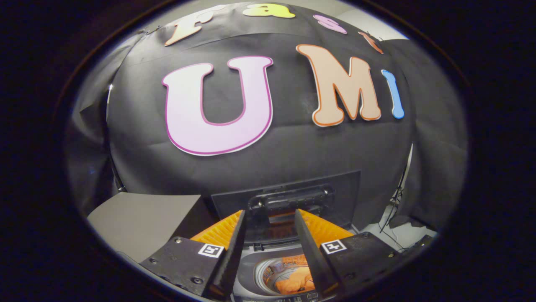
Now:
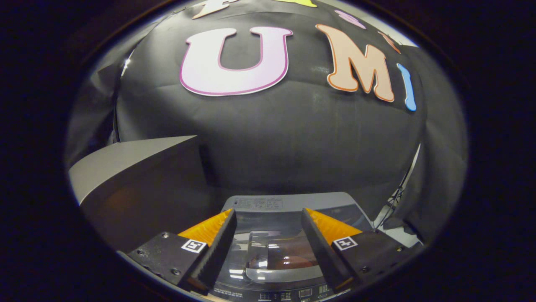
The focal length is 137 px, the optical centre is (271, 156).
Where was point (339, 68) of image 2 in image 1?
[323, 101]
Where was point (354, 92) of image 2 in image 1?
[340, 123]
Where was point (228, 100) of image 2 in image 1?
[220, 158]
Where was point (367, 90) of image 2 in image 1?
[354, 116]
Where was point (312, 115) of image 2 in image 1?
[302, 159]
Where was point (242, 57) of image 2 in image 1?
[225, 104]
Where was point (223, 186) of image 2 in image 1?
hidden
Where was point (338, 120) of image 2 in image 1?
[326, 157]
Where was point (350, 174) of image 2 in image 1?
[344, 199]
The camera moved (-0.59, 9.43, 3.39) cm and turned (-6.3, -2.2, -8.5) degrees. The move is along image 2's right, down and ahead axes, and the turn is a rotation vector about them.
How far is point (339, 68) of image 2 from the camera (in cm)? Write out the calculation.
In image 1: (323, 101)
Lens distortion: too large to triangulate
Estimated depth ≈ 24.7 cm
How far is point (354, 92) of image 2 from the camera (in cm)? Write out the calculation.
In image 1: (340, 123)
Lens distortion: too large to triangulate
Estimated depth ≈ 29.2 cm
